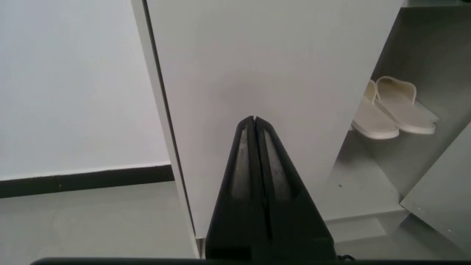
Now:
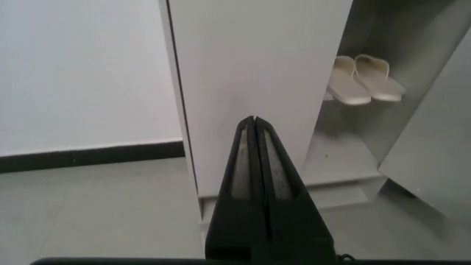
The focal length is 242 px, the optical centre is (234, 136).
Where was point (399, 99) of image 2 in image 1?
[432, 132]
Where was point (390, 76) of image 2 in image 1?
[417, 100]
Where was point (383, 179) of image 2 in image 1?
[405, 213]
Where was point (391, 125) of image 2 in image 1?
[416, 155]
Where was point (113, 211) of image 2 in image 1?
[101, 246]
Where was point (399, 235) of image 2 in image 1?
out of view
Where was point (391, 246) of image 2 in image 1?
out of view
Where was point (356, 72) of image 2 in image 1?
[378, 96]
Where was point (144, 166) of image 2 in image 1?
[137, 192]
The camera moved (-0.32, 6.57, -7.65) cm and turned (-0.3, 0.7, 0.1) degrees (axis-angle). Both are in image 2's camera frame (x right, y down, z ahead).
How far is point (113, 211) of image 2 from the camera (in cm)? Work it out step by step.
Match in image 1: (101, 246)
Lens distortion: small
With the camera's turn undone = (101, 246) rotated by (0.3, -0.7, -0.1) degrees = (98, 245)
Parallax in y = 245 − 211 = 34 px
Pixels from centre = 245 − 136 = 109 px
Depth = (focal length × move down − pixels from centre × move ahead) ÷ parallax = (242 × 6.57 − 109 × (-7.65)) ÷ 34 = (1589.94 − (-833.85)) ÷ 34 = 2423.79 ÷ 34 = 71.3 cm
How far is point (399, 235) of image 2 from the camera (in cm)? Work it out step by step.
Match in image 1: out of view, so can't triangulate
Depth ≈ 66.5 cm
